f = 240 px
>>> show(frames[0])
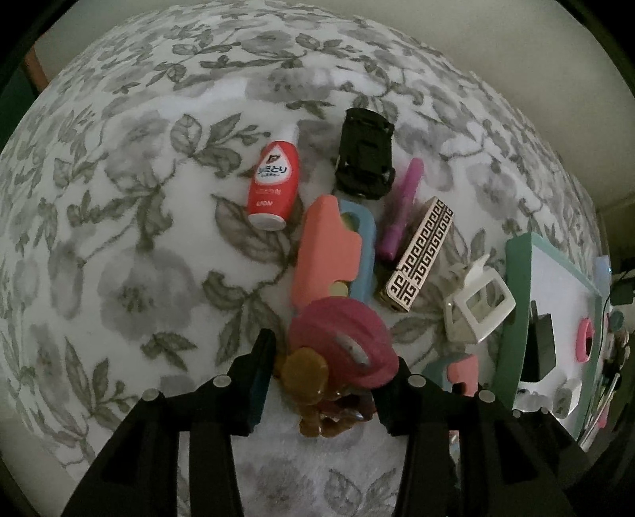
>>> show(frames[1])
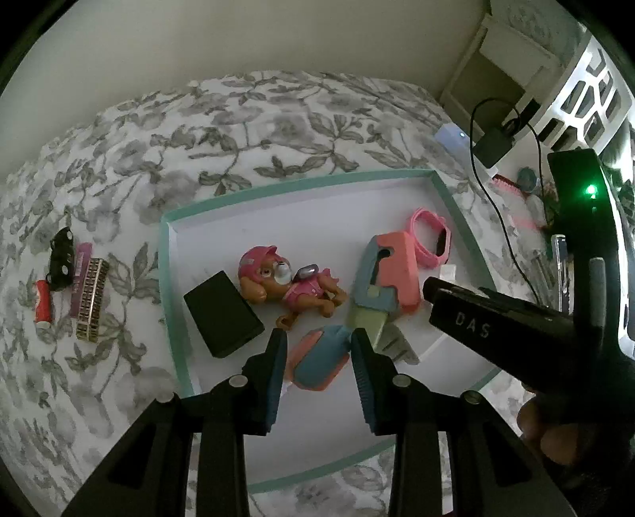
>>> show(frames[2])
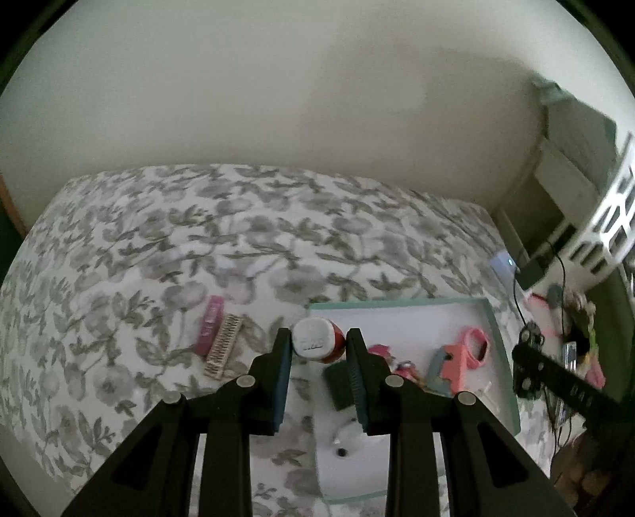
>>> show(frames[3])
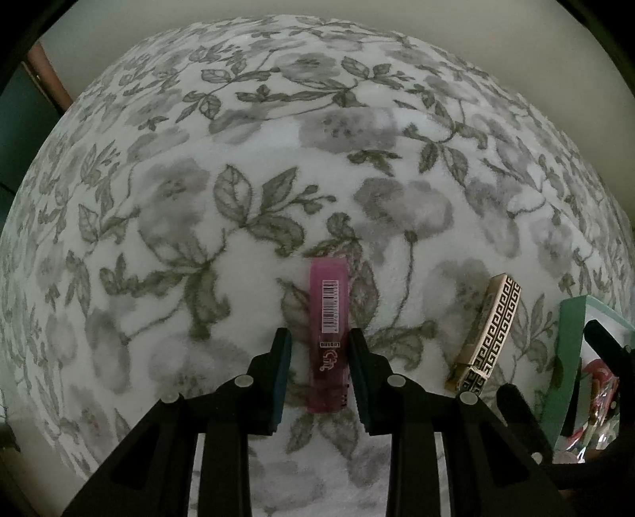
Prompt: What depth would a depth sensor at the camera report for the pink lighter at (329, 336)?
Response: 11.5 cm

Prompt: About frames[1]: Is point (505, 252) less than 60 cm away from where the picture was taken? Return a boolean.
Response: True

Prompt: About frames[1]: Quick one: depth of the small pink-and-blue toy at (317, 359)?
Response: 12.0 cm

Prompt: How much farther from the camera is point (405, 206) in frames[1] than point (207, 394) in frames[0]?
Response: 17.9 cm

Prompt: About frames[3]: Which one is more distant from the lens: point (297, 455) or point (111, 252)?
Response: Point (111, 252)

